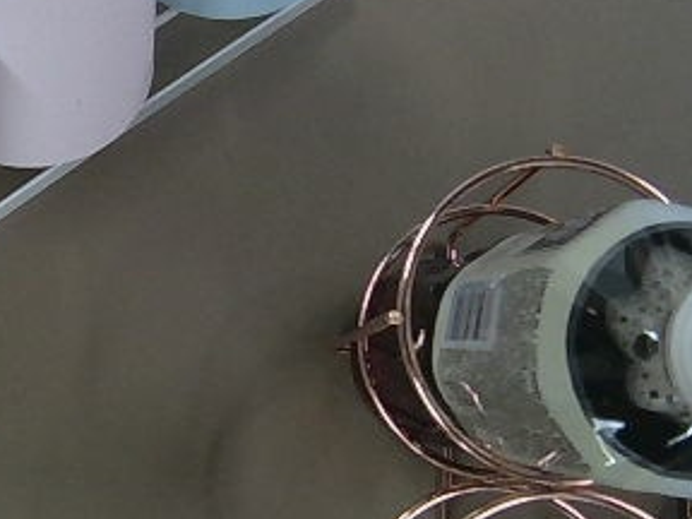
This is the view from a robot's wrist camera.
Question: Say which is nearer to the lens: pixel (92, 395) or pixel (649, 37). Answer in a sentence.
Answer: In the comparison between pixel (92, 395) and pixel (649, 37), the closer to the camera is pixel (92, 395).

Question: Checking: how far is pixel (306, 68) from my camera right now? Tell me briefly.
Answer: The z-distance from the camera to pixel (306, 68) is 16.6in.

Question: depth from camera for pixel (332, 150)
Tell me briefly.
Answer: Looking through the camera, pixel (332, 150) is about 16.4in away.

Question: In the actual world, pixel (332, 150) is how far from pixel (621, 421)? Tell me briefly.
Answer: The distance of pixel (332, 150) from pixel (621, 421) is about 8.0in.

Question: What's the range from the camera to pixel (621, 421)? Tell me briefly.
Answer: The camera's distance to pixel (621, 421) comes out to 9.3in.

